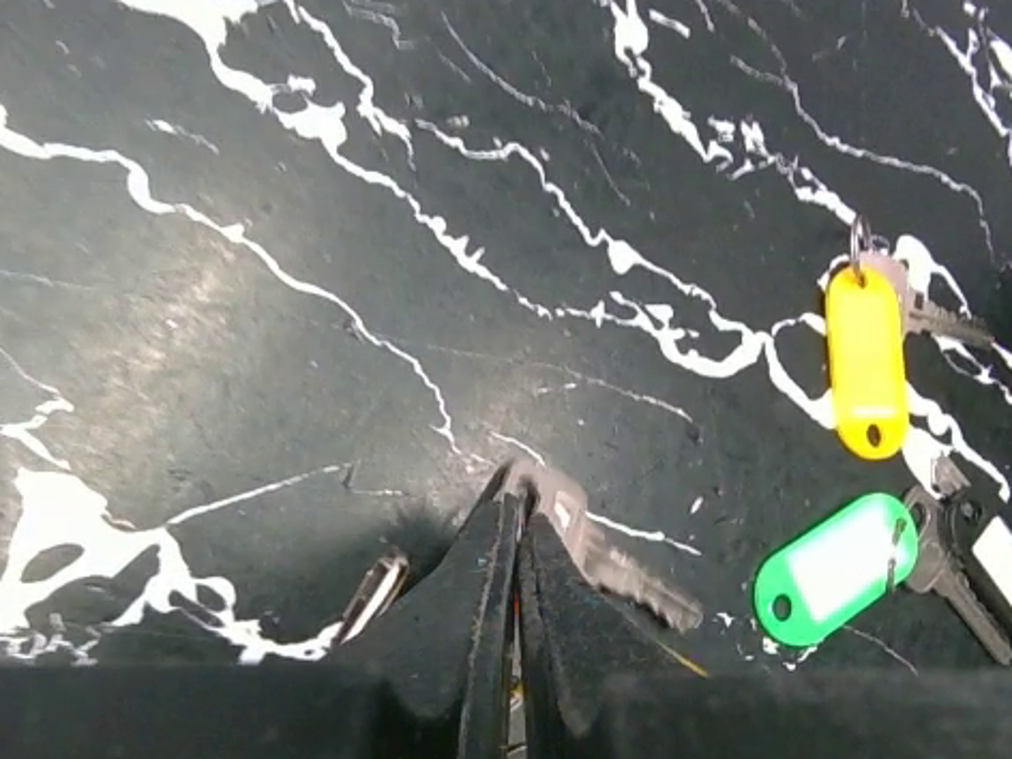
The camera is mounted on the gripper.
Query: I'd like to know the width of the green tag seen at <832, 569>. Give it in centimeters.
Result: Roughly 2.2 centimeters
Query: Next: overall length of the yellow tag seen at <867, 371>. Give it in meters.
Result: Roughly 0.045 meters
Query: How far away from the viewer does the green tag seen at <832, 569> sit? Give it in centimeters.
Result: Roughly 19.2 centimeters
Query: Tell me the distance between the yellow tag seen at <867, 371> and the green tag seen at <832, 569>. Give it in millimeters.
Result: Roughly 50 millimeters
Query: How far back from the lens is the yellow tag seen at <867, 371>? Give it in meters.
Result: Roughly 0.206 meters
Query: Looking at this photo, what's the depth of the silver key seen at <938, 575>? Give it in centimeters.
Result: Roughly 20.8 centimeters
